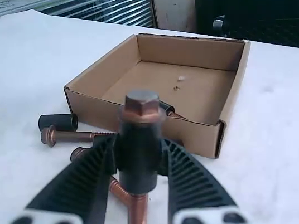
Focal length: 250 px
range to the black cylindrical sleeve at (138, 179) = 12.0 cm
the copper-coloured hex-head bolt at (141, 106) z-depth = 10.4 cm
sensor-to-spare black sleeve at (58, 122) distance = 24.1 cm
point (12, 182) depth (from camera) = 20.1 cm
